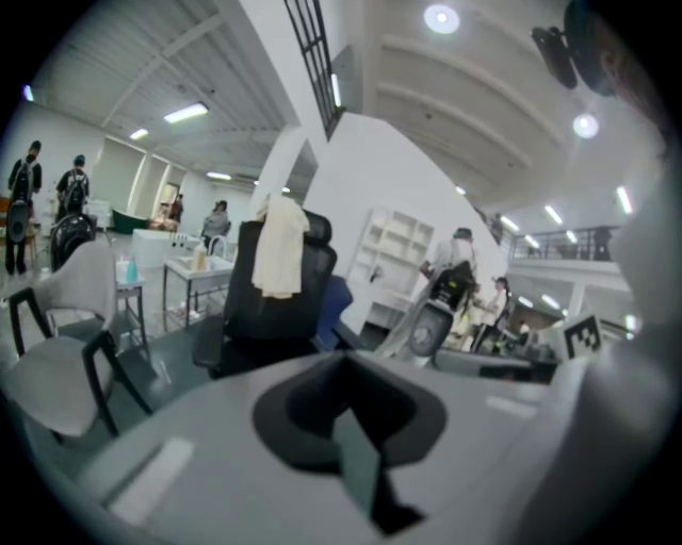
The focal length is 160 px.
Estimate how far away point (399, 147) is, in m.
2.33
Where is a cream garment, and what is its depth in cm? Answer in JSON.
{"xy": [280, 246], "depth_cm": 67.5}
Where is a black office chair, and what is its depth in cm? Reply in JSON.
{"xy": [266, 318], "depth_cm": 71.5}
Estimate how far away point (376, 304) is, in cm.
258.9
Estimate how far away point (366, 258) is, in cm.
239.0
